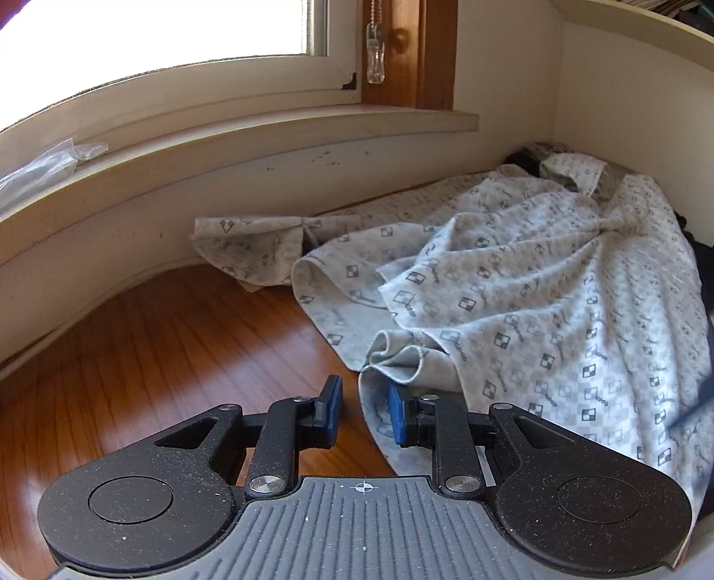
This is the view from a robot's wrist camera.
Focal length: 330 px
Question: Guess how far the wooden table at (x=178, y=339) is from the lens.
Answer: 201 mm

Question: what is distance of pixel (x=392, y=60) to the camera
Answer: 357 mm

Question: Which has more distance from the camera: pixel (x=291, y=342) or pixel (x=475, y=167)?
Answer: pixel (x=475, y=167)

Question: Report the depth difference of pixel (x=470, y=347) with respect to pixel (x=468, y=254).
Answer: -64 mm

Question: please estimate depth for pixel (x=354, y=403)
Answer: 167 mm

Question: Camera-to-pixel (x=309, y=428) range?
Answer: 96 mm

